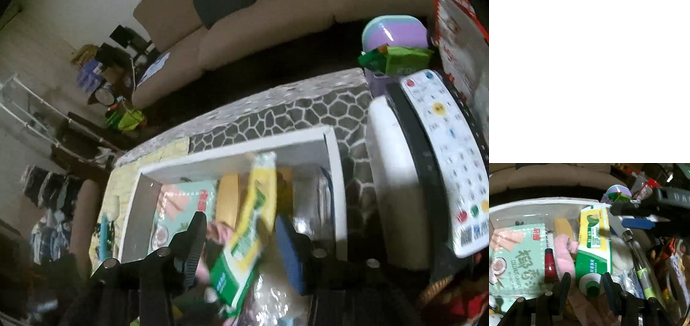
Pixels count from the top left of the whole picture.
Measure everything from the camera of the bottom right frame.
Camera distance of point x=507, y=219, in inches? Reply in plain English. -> Point x=507, y=219 lies at roughly 6.1 inches from the camera.
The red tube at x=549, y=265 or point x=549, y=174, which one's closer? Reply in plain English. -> Of point x=549, y=174 and the red tube at x=549, y=265, the camera is closer to the red tube at x=549, y=265.
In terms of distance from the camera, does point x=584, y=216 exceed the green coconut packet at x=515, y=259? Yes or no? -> yes
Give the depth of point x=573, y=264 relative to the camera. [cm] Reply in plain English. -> The camera sees point x=573, y=264 at a depth of 13.8 centimeters.
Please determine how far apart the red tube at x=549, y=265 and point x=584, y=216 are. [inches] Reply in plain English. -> The real-world distance between the red tube at x=549, y=265 and point x=584, y=216 is approximately 5.0 inches.
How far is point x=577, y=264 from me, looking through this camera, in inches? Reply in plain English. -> The camera sees point x=577, y=264 at a depth of 5.8 inches.
